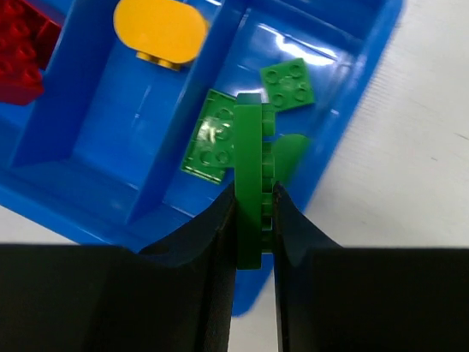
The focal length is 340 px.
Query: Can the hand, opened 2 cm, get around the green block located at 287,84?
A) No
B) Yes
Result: A
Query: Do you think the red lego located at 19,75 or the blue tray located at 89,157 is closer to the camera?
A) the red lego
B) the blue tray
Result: A
